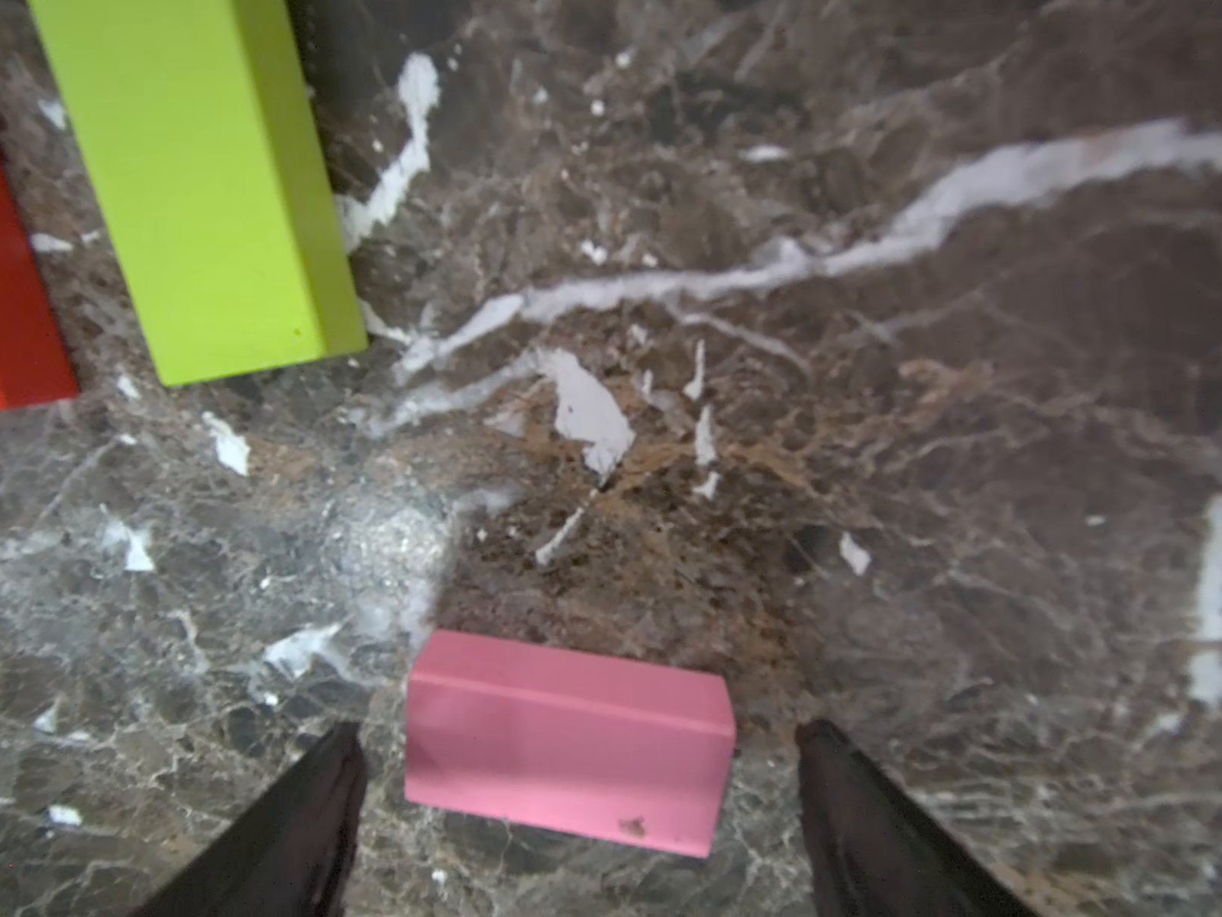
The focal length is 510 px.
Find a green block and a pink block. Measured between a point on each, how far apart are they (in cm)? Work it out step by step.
Green block: at (179, 74), depth: about 7.1 cm
Pink block: at (560, 740), depth: about 9.1 cm
Difference in the image plane: about 10.9 cm
Depth difference = 9.1 - 7.1 = 2.0 cm
Distance = sqrt(difference in the image plane^2 + depth difference^2) = sqrt(10.9^2 + 2.0^2) = 11.1 cm
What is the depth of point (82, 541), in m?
0.111
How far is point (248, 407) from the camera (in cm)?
9.9
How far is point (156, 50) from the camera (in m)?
0.070
